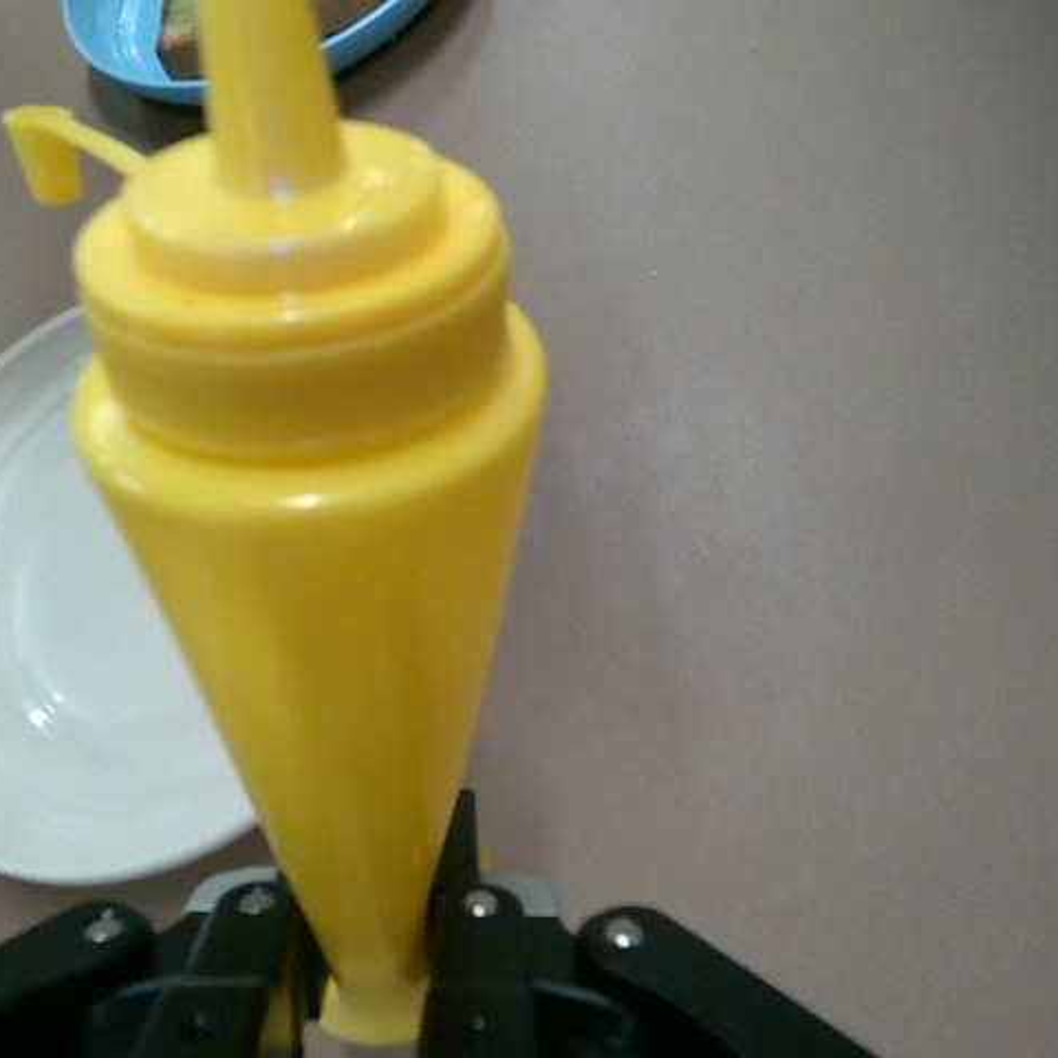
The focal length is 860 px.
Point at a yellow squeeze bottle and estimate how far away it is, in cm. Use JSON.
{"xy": [309, 397], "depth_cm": 6.8}
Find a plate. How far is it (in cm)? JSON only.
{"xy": [36, 726], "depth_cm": 25.8}
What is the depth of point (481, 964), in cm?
10.4
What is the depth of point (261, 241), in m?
0.065
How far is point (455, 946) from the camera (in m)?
0.110
